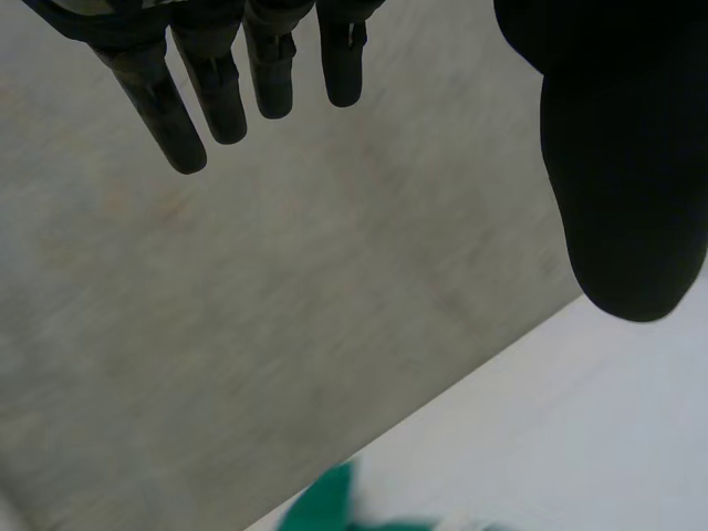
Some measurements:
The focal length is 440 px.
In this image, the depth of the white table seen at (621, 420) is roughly 41cm.
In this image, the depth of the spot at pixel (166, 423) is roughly 54cm.
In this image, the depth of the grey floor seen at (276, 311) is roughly 58cm.
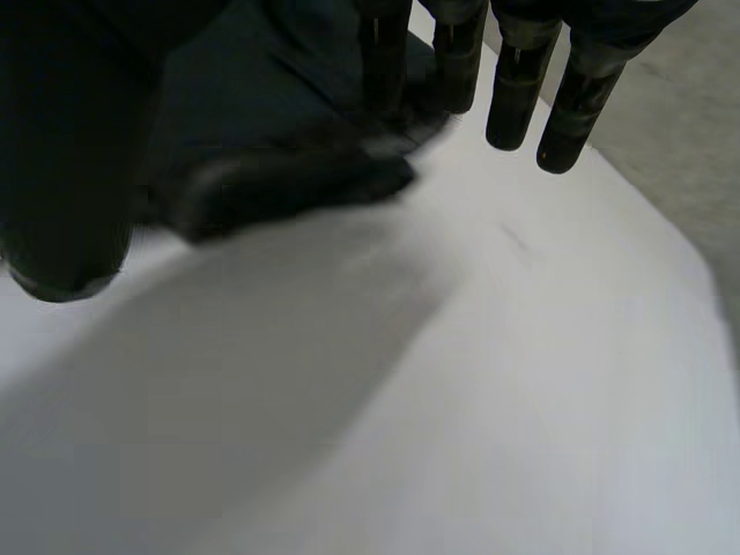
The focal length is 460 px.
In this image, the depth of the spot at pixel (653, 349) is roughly 36cm.
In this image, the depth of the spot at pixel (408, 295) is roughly 24cm.
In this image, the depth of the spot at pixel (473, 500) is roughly 19cm.
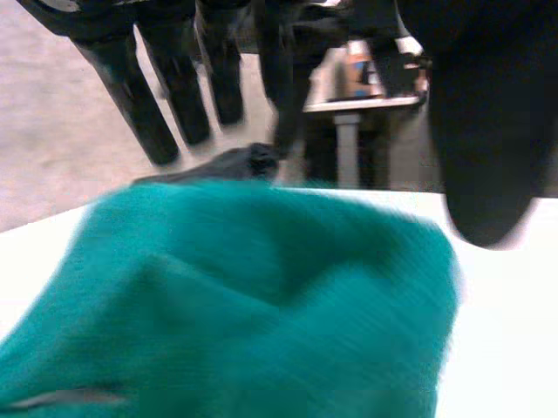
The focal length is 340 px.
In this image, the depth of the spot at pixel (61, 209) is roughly 74cm.
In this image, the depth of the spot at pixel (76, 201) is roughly 77cm.
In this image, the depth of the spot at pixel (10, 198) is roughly 65cm.
